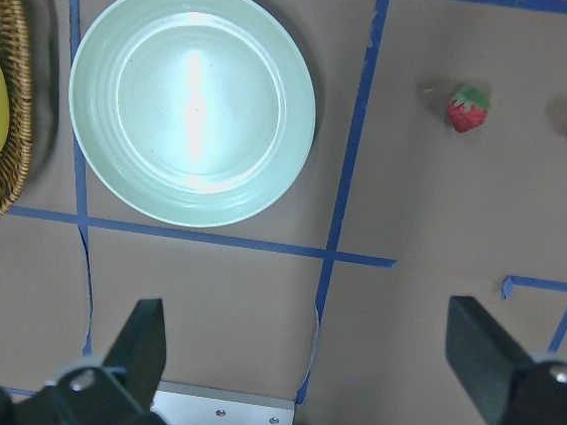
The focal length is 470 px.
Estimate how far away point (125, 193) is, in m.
0.40
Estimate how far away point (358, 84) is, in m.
0.38
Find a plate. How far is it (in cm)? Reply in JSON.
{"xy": [192, 94], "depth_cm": 38.3}
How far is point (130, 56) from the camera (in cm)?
37.2
